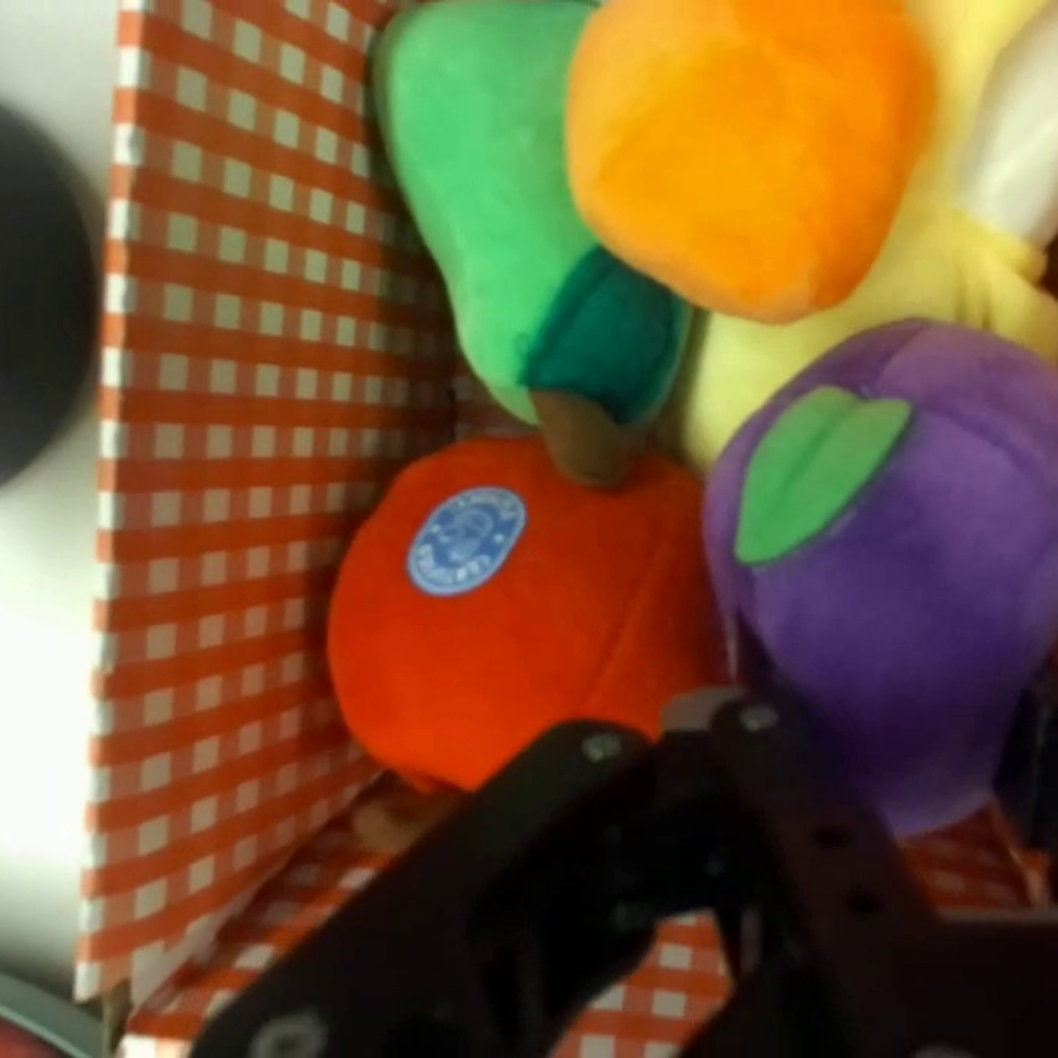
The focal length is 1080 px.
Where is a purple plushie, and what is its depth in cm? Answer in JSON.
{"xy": [913, 475], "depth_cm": 13.5}
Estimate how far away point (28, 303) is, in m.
0.232
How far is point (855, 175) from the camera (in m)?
0.146
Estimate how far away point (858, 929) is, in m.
0.085
